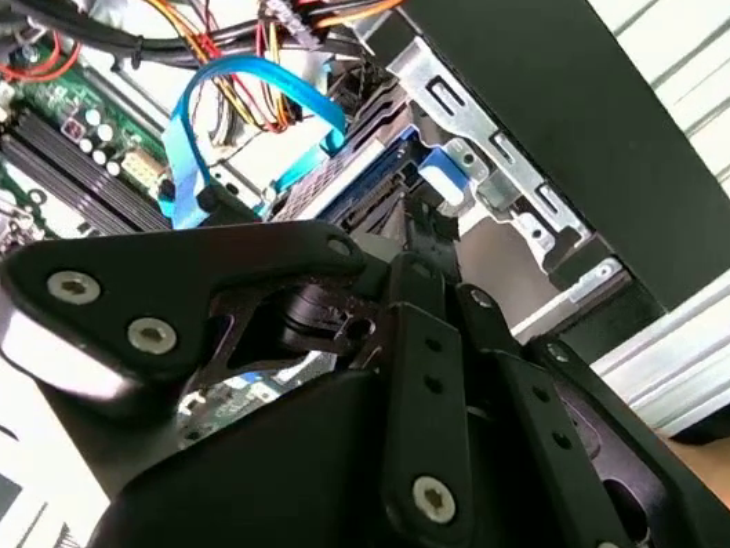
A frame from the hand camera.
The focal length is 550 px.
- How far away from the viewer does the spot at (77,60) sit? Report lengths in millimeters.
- The camera is 302 mm from the spot at (77,60).
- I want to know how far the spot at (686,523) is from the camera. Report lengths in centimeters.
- That's 8.6 cm.
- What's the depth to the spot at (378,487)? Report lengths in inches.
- Approximately 2.5 in.
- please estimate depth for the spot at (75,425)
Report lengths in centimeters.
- I'd say 6.7 cm.
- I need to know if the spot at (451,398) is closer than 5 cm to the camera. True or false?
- False.
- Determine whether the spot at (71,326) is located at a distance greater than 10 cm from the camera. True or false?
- False.
